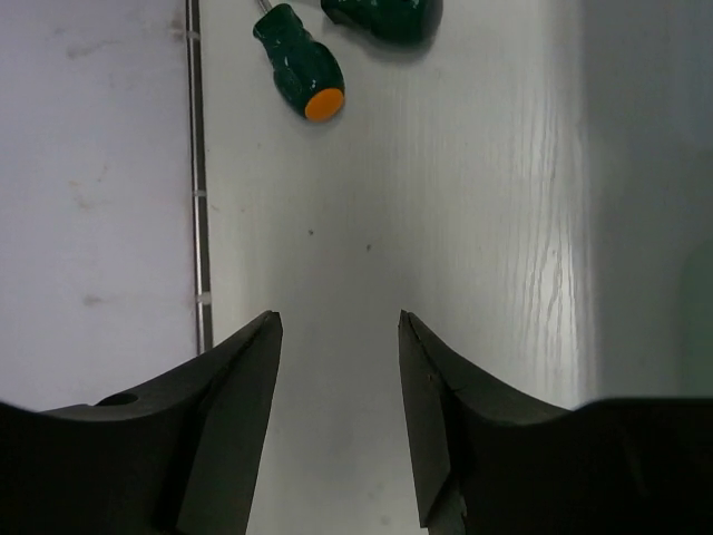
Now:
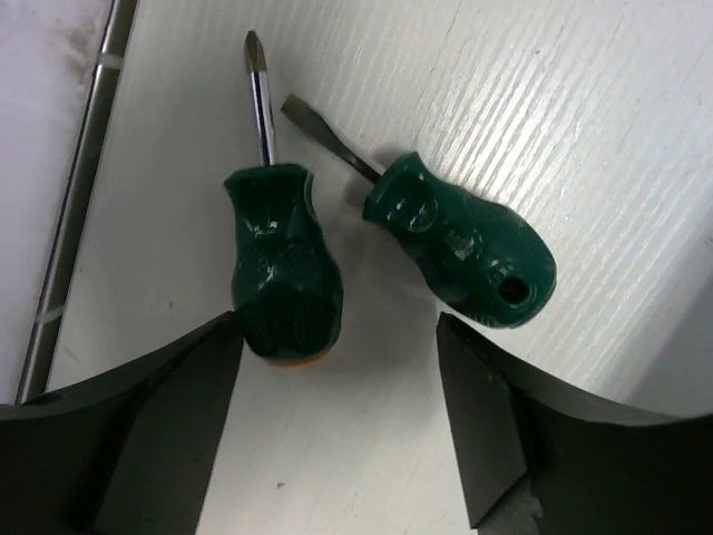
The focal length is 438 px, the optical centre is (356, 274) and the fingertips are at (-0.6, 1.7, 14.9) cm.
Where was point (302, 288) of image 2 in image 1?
[306, 61]
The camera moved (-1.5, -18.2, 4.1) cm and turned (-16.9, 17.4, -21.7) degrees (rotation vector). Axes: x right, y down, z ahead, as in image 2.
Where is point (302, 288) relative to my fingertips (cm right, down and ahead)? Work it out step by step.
Same point in image 1: (306, 61)
Lens distortion: small
With the camera's turn undone = (306, 61) rotated by (16.9, -17.4, 21.7) degrees = (277, -186)
Disparity in y = -186 - 288 = -474 px
Pixels from centre = -186 - 274 = -460 px
Depth = (focal length * move down - pixels from centre * move ahead) / disparity = (438 * (-18.2) - (-460) * 4.1) / (-474) = (-7971.6 - (-1886)) / (-474) = -6085.6 / (-474) = 12.8 cm
Right of the camera = (x - centre x) * depth / focal length = (302 - 356) * 12.8 / 438 = -1.6 cm
Down from the camera = (y - centre y) * depth / focal length = (288 - 274) * 12.8 / 438 = 0.4 cm
From the fingertips = (right, down, depth) - fingertips = (-1.6, 0.4, 12.8) - (-0.6, 1.7, 14.9) = (-1.0, -1.3, -2.1) cm
Is that point where the fingertips would close? no
